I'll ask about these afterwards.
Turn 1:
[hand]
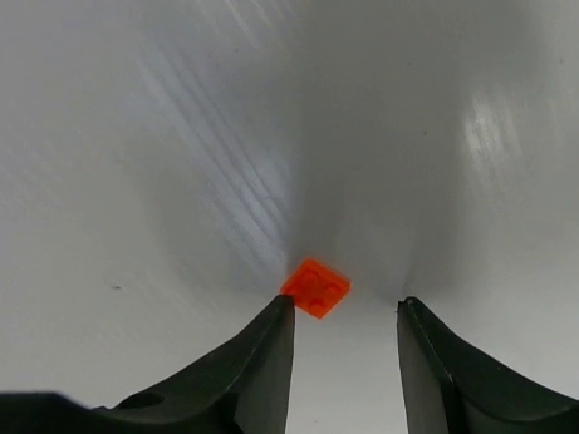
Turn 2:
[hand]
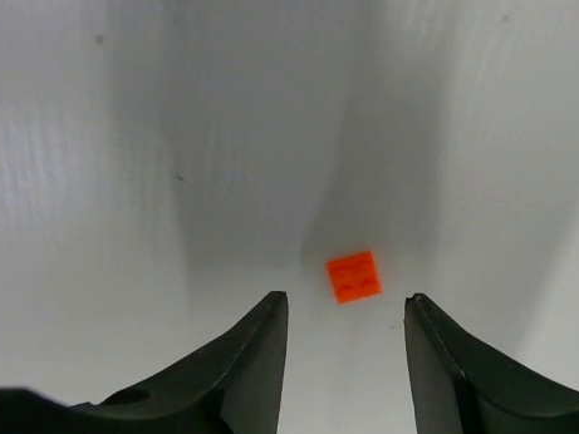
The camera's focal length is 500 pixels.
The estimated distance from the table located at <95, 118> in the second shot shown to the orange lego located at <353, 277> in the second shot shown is 9.1 cm.
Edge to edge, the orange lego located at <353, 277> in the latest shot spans 1.6 cm.
